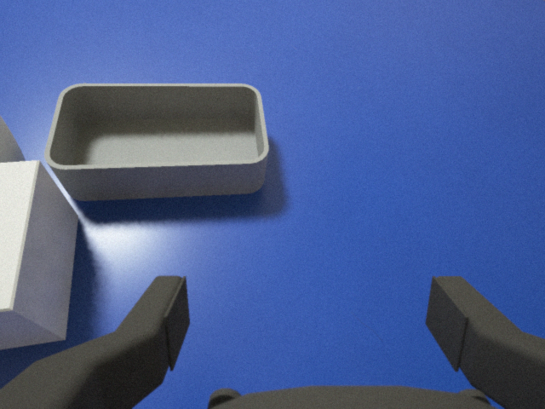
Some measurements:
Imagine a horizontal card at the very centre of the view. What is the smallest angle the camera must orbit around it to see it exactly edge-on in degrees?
58
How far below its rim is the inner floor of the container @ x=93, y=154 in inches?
1.1
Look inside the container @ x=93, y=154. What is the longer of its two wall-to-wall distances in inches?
4.6
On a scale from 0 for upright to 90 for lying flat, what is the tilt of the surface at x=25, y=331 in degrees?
0
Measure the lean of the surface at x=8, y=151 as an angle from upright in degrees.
3
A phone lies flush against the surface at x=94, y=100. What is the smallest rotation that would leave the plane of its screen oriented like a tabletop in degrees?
90
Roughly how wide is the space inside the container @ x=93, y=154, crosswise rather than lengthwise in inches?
2.4
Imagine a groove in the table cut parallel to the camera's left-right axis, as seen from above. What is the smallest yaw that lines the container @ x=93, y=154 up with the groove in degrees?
7
